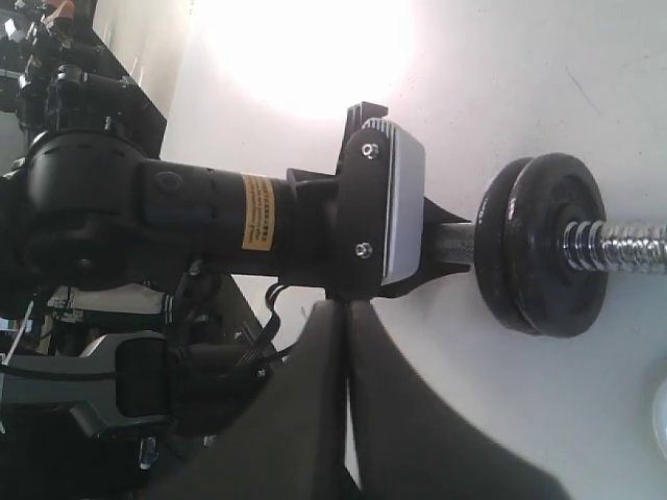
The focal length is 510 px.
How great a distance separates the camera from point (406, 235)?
0.234 m

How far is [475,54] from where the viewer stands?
0.385 metres

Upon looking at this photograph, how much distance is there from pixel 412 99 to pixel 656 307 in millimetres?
249

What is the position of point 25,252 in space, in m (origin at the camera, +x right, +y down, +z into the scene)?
(-0.138, 0.012, 0.234)

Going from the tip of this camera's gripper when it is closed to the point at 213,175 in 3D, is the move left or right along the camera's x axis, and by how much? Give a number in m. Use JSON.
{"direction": "left", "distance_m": 0.060}

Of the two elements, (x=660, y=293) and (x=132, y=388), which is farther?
(x=132, y=388)

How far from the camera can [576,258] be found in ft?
0.678

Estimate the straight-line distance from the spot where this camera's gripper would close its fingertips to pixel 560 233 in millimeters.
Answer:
133

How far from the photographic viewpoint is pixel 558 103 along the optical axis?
323 mm

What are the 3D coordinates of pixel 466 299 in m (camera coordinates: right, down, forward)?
(0.094, 0.051, 0.358)

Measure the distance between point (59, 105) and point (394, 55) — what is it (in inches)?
47.56

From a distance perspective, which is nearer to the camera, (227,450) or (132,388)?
(227,450)

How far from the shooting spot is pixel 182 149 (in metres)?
0.936

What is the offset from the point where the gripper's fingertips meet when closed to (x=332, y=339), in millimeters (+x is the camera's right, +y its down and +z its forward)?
(1, -8, -13)

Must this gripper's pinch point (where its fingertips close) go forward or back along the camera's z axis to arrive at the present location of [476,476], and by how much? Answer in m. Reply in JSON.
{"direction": "back", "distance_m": 0.056}

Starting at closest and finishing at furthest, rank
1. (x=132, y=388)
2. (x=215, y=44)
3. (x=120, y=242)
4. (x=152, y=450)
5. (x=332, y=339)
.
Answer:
(x=332, y=339) → (x=120, y=242) → (x=132, y=388) → (x=215, y=44) → (x=152, y=450)

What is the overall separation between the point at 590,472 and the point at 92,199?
28.5cm

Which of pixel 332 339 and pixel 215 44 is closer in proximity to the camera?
pixel 332 339

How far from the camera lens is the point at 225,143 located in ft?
2.520

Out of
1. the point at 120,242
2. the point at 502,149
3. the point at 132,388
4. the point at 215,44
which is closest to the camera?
the point at 120,242

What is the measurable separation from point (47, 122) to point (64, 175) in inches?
54.73

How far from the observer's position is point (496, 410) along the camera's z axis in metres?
0.325

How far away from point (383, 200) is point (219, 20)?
0.770 meters

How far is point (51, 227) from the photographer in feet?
0.750

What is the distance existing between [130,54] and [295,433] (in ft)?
5.317

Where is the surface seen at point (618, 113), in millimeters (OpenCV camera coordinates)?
(161, -64, 291)

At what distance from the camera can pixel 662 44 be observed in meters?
0.277
